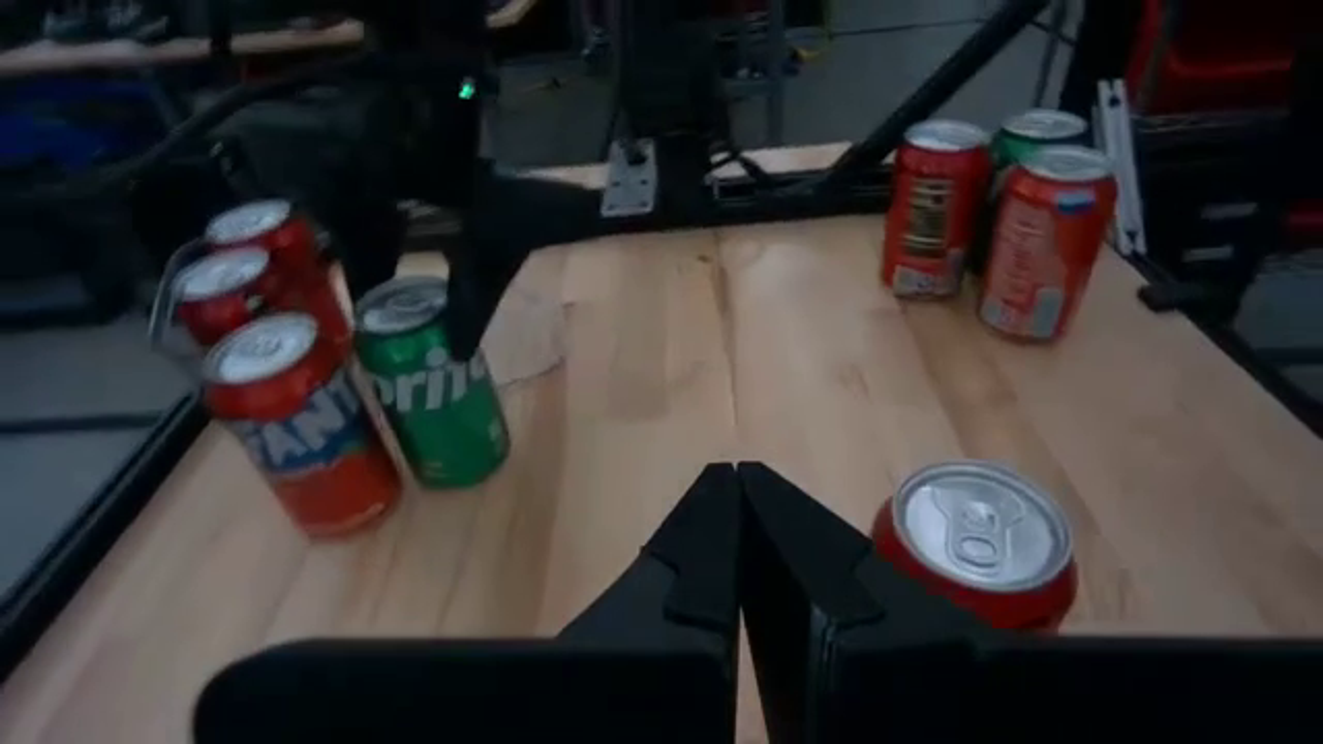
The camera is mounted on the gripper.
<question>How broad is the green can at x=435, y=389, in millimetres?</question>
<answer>Probably around 60 millimetres.</answer>
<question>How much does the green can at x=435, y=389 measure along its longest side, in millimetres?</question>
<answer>around 132 millimetres</answer>
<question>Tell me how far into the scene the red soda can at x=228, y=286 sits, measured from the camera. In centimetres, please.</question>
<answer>The depth is 38.9 centimetres.</answer>
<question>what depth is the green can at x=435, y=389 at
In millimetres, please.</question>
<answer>373 millimetres, roughly.</answer>
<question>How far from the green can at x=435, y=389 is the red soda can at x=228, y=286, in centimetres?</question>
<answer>Best guess: 14.2 centimetres.</answer>
